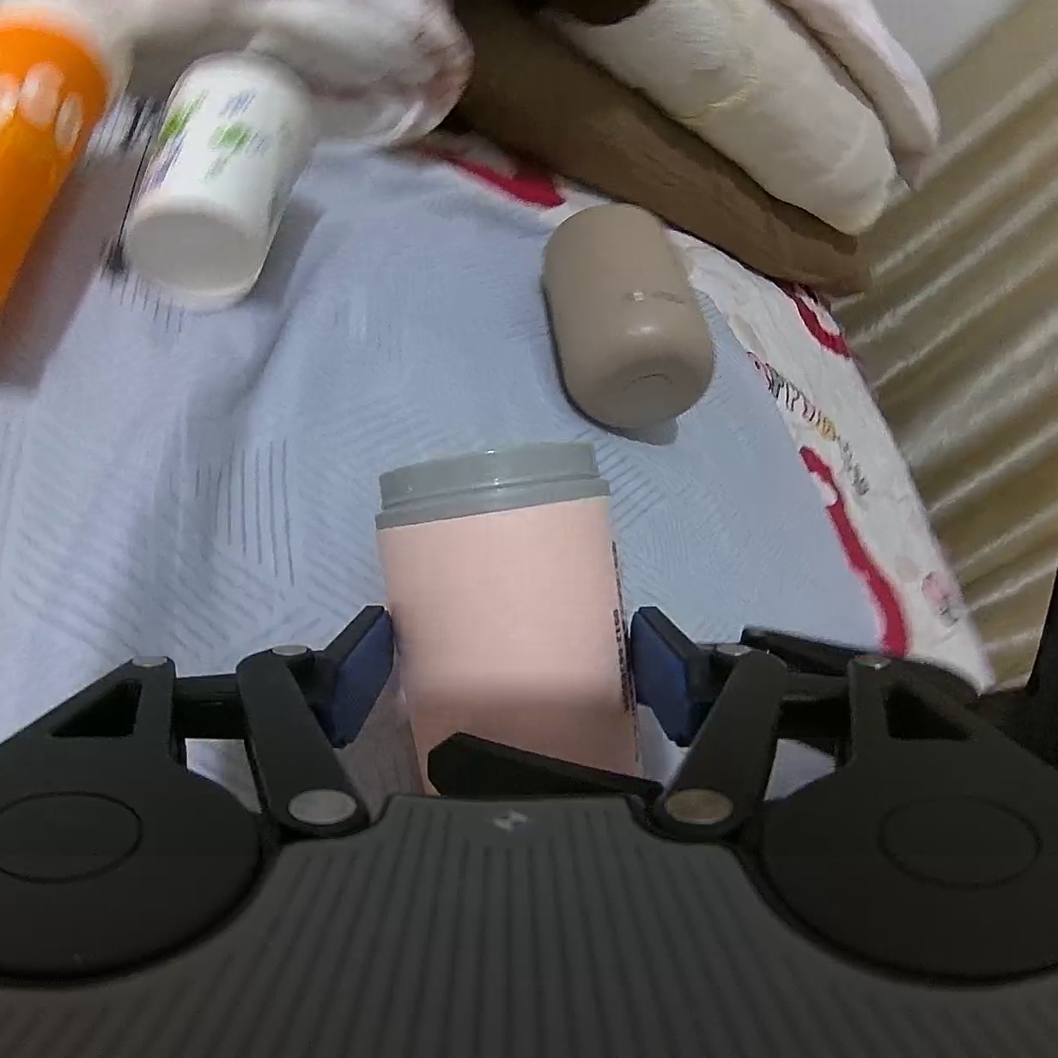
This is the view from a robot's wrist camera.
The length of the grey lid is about 1.9 inches.
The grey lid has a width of 0.5 inches.
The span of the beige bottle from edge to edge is 2.9 inches.
